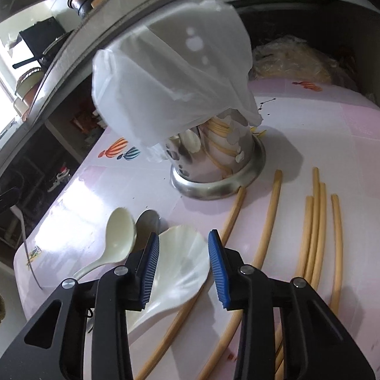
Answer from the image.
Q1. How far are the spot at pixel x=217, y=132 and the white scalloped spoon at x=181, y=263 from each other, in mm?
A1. Close to 112 mm.

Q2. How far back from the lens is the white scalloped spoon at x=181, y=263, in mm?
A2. Looks like 142 mm.

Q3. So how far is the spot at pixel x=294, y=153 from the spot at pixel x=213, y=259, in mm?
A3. roughly 150 mm

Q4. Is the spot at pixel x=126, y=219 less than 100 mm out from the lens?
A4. Nope

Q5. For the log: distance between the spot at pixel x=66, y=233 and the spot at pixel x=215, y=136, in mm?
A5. Looks like 283 mm.

